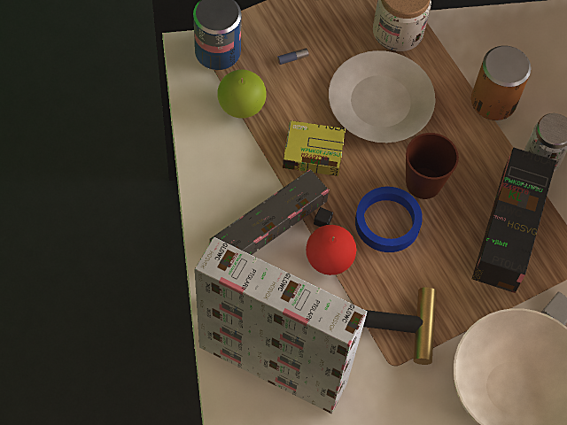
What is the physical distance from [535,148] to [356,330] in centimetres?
53.3

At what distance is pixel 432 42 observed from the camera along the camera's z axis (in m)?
2.021

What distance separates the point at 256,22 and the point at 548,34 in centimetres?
48.4

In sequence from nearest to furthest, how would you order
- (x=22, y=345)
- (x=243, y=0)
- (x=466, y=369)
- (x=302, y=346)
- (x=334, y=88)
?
(x=302, y=346) < (x=466, y=369) < (x=334, y=88) < (x=243, y=0) < (x=22, y=345)

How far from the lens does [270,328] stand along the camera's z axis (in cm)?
156.6

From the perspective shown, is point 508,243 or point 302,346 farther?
point 508,243

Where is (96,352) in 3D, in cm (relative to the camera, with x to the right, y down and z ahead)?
(-41.5, 31.1, 273.3)

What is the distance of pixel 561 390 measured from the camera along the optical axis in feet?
5.764

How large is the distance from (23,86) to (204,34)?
4.065ft

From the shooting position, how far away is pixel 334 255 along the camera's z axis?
177.9 cm

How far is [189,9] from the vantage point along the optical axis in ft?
7.582

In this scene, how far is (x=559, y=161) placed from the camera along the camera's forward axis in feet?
6.195

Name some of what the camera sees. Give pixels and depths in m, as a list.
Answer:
- box (275,214): 1.827 m
- plate (382,96): 1.967 m

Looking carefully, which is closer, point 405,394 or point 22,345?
point 405,394

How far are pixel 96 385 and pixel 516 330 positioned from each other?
1.204 meters

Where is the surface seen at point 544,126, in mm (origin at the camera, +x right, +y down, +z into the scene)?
(390, -129, 1846)

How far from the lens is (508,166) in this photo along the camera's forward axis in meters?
1.845

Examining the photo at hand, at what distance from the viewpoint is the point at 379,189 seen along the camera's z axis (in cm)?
187.2
